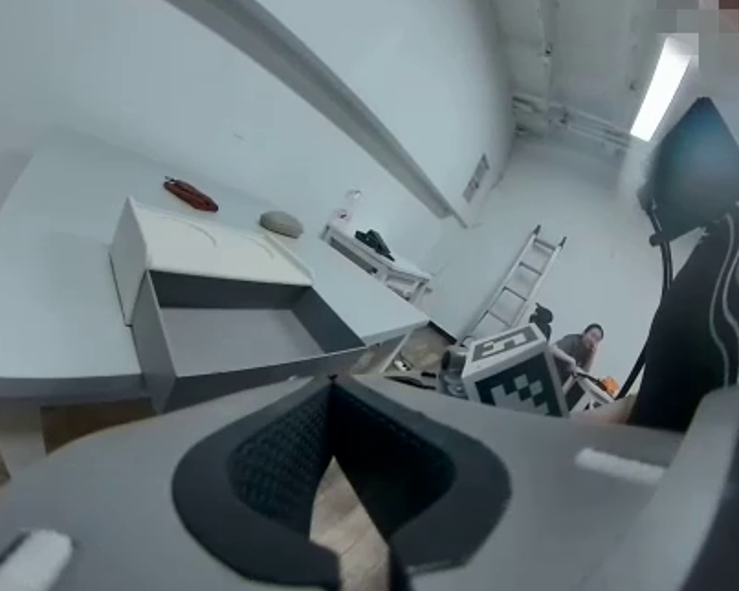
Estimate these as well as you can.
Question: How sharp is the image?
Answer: Somewhat soft and blurry

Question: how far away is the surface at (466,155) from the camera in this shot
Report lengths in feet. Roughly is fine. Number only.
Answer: 8

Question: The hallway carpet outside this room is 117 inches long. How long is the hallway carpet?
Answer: 117 inches

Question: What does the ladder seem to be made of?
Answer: The ladder seems to be made of metal, probably aluminium.

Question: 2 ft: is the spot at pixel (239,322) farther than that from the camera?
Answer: No

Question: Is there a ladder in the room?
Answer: Yes, against the wall

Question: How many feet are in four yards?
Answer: There are 12 feet in four yards.

